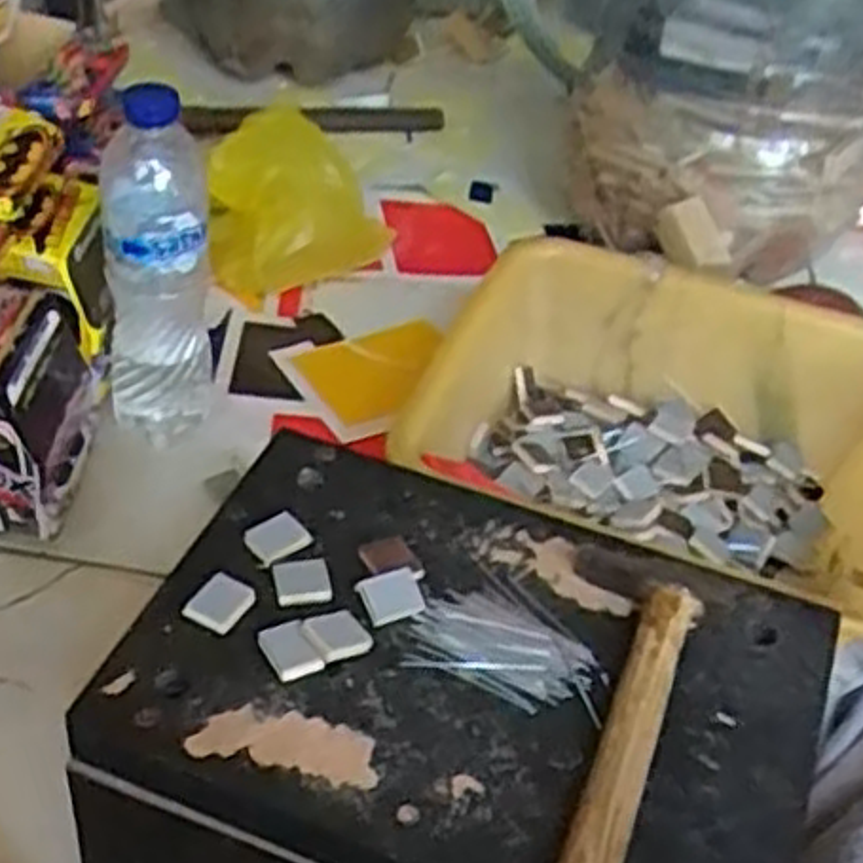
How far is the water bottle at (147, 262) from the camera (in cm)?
72.3
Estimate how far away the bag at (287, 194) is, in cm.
90.9
